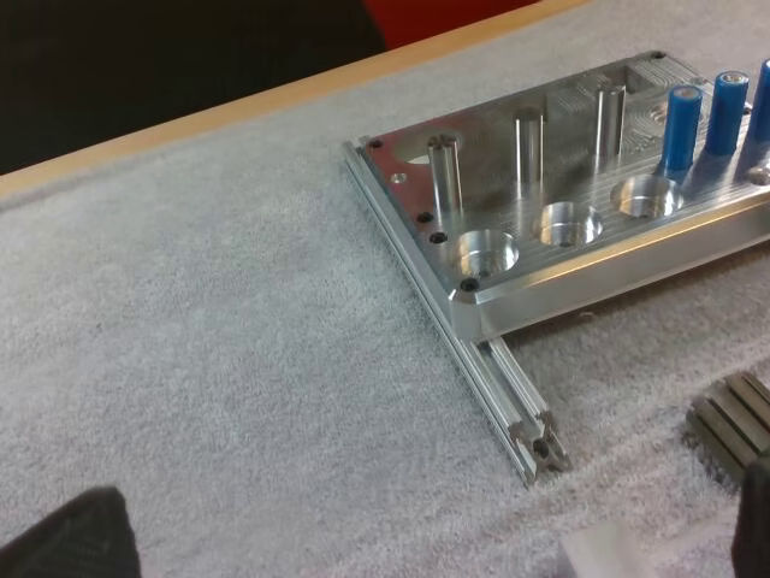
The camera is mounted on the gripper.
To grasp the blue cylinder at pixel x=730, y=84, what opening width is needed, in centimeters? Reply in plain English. The width of the blue cylinder at pixel x=730, y=84 is 1.7 centimeters.
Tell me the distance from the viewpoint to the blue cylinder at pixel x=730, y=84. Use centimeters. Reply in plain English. Looking through the camera, the blue cylinder at pixel x=730, y=84 is about 40.6 centimeters away.
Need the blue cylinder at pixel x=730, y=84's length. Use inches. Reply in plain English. The longest measurement of the blue cylinder at pixel x=730, y=84 is around 1.8 inches.
